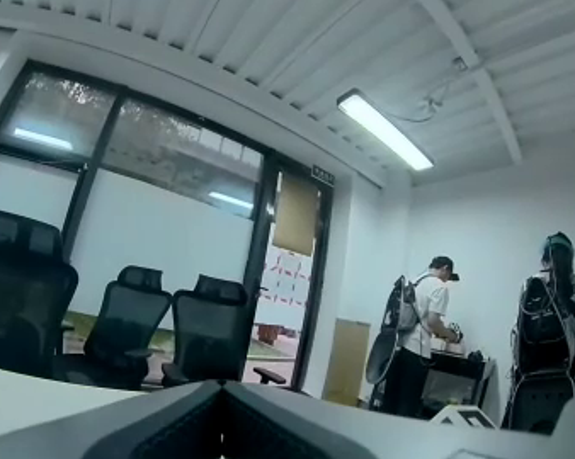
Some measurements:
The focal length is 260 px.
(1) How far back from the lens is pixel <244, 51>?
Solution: 1.89m
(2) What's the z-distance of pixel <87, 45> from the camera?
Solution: 1.38m
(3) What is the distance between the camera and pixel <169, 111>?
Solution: 2.12m
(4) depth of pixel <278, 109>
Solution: 2.38m
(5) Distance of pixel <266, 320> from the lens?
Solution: 2.43m
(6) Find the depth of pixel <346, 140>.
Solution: 2.91m
